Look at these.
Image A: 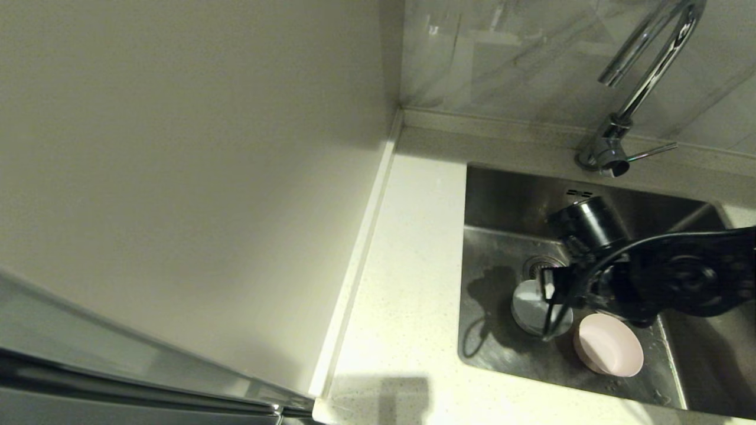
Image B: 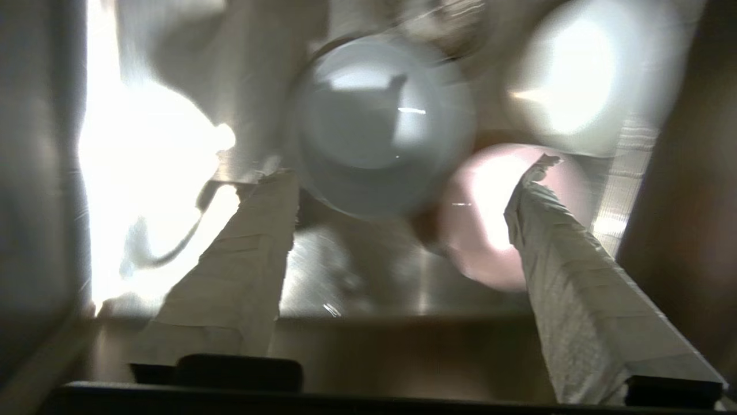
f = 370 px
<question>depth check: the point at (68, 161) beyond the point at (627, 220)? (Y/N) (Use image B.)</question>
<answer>N</answer>
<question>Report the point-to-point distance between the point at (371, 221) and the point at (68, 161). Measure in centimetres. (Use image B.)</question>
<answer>22.6 centimetres</answer>
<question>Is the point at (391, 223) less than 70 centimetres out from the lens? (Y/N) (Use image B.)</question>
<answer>Y</answer>
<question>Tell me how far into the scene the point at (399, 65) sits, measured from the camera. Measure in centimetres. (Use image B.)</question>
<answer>30.1 centimetres</answer>
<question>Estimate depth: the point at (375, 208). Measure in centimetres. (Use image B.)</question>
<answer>32.2 centimetres</answer>
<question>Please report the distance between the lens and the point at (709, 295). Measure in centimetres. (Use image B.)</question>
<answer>30.6 centimetres</answer>
